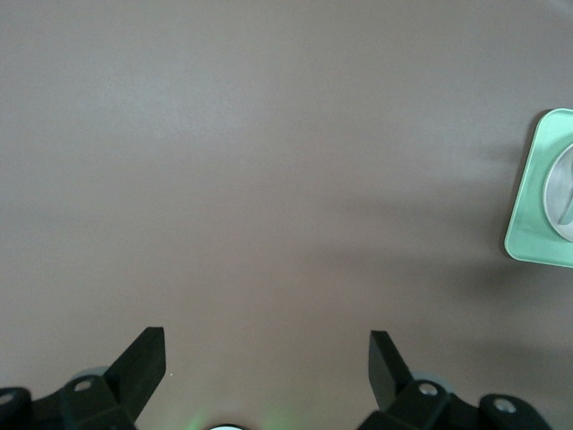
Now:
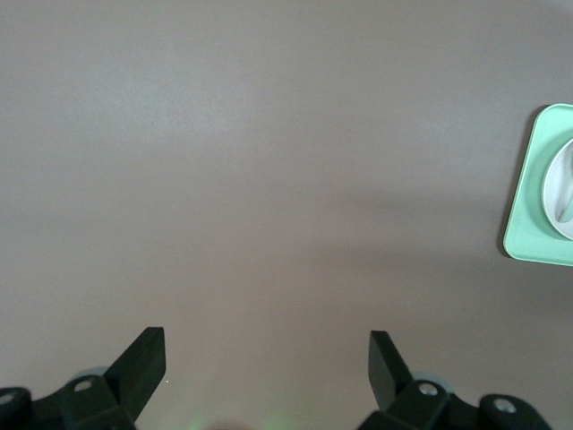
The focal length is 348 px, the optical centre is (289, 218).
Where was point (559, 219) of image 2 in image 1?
[559, 222]
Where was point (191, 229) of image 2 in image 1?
[198, 225]
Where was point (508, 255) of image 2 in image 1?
[510, 256]
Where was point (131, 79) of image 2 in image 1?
[143, 76]
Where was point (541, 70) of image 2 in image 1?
[544, 75]
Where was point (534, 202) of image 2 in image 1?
[535, 204]
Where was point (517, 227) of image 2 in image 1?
[519, 229]
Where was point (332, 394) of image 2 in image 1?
[334, 391]
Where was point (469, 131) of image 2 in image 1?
[473, 133]
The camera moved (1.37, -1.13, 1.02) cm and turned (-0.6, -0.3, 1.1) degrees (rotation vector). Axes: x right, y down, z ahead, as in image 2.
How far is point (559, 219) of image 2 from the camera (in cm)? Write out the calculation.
Match in image 1: (559, 222)
Lens distortion: small
Corrected for the turn = (559, 222) rotated by (0.6, 0.3, -1.1) degrees = (562, 213)
Disparity in y = 213 − 219 = -6 px, too small to triangulate
Estimated depth ≈ 59.5 cm
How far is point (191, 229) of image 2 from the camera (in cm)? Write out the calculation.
Match in image 1: (198, 225)
Lens distortion: small
Corrected for the turn = (198, 225) rotated by (0.6, 0.3, -1.1) degrees = (200, 223)
Disparity in x = 200 − 191 = 9 px, too small to triangulate
Estimated depth ≈ 59.9 cm
